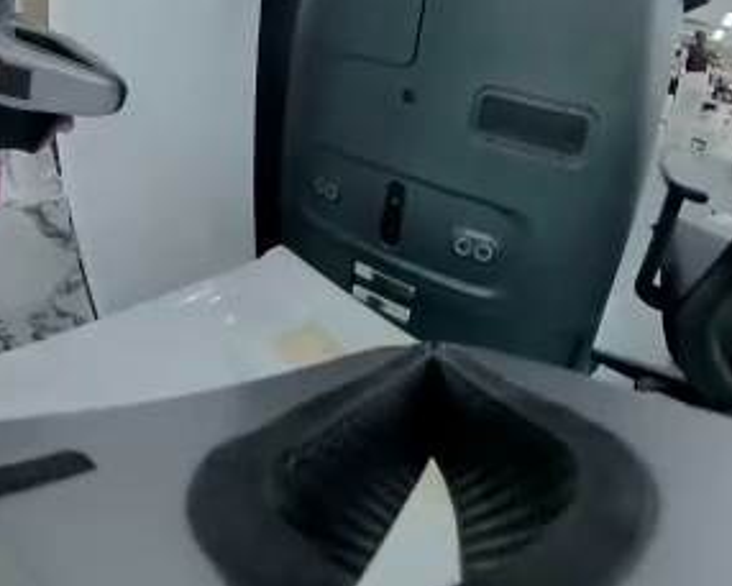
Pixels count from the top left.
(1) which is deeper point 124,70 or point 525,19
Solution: point 124,70
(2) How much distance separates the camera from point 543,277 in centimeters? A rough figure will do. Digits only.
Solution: 43
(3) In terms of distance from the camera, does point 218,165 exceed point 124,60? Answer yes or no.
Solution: Yes.
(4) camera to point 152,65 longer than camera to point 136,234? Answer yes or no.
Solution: No.
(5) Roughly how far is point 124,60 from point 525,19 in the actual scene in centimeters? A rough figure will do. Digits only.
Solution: 44
